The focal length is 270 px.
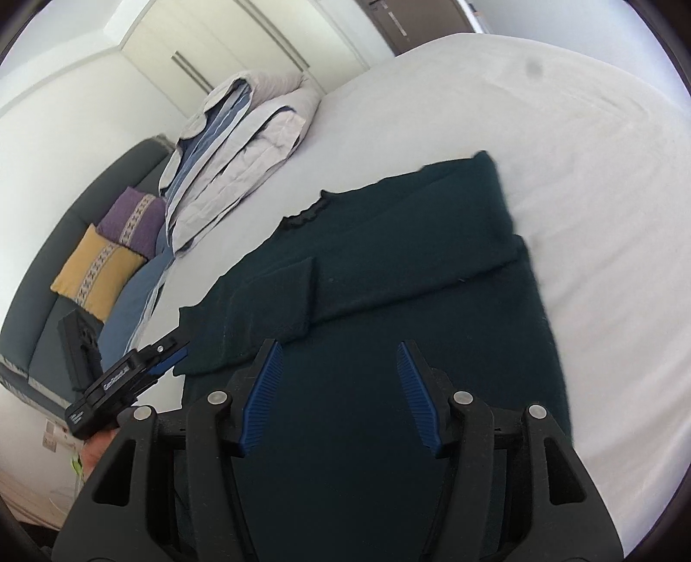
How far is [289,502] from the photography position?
0.188 meters

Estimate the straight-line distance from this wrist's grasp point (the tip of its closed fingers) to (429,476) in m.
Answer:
0.125

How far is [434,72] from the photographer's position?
0.518m

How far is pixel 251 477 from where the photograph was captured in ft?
0.733

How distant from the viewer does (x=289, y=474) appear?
0.207 metres

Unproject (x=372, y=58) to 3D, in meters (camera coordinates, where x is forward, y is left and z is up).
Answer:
(1.780, -0.312, 2.040)

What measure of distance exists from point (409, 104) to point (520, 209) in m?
0.392

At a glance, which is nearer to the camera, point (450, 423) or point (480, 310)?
point (450, 423)

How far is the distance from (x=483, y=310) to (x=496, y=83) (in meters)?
0.441

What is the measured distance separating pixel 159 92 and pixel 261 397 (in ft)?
10.532

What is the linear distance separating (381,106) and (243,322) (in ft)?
1.917

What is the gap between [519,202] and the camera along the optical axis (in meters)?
0.217

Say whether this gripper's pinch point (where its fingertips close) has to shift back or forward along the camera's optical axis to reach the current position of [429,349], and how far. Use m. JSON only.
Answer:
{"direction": "forward", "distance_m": 0.079}

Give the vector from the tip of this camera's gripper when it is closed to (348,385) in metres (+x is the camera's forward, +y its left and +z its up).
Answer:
(0.105, -0.008, -0.058)

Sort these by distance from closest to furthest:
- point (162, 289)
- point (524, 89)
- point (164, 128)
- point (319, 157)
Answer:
point (524, 89)
point (319, 157)
point (162, 289)
point (164, 128)

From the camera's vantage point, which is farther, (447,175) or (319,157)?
(319,157)

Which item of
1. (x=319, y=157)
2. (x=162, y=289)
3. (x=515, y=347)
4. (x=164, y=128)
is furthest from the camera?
(x=164, y=128)

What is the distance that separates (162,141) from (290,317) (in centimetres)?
239.2

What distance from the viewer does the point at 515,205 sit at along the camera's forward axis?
220 millimetres

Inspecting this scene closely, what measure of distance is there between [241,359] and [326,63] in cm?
255.0

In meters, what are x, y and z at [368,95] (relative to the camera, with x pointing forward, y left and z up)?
(0.694, -0.094, 0.594)

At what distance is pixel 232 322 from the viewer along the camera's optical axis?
357mm

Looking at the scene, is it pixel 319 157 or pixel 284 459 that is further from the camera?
pixel 319 157

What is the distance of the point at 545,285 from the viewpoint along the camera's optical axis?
17.3 centimetres

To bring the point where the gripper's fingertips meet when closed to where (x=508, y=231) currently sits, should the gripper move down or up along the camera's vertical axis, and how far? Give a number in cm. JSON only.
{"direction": "up", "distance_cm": 8.1}

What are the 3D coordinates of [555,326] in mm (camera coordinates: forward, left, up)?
(153, -165, -33)

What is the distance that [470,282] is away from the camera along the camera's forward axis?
0.217 meters
